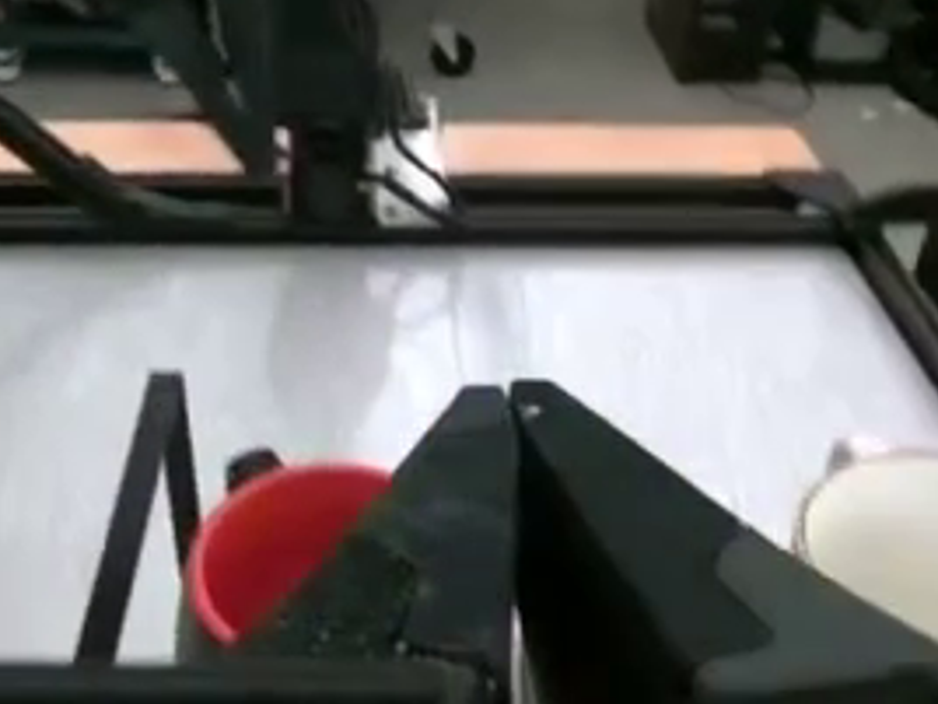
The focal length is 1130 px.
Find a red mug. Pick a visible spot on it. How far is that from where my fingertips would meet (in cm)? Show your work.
Where the fingertips would meet: pixel (499, 429), depth: about 10.9 cm
Red mug: pixel (295, 506), depth: about 38.2 cm
Ahead = object depth - fingertip depth = 38.2 - 10.9 = 27.3 cm
Right of the fingertips: about -4.2 cm
Down from the fingertips: about 7.2 cm
Distance = sqrt(ahead^2 + right^2 + down^2) = sqrt(27.3^2 + (-4.2)^2 + 7.2^2) = 28.5 cm
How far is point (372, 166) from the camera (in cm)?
77.4
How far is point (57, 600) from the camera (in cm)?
52.4
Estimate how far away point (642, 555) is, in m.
0.070
